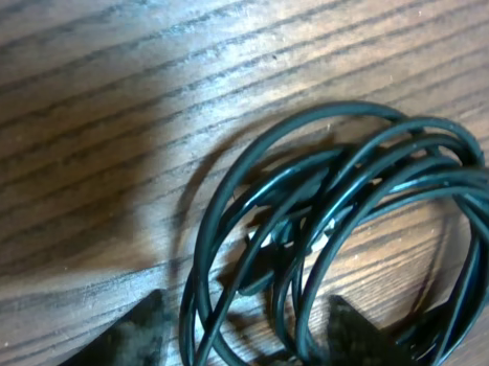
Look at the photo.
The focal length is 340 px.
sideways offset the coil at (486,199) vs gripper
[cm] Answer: Right 8.9 cm.
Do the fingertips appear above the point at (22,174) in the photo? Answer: No.
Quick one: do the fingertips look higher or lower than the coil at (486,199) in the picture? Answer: Lower.
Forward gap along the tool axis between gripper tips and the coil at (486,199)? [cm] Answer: 4.2 cm.
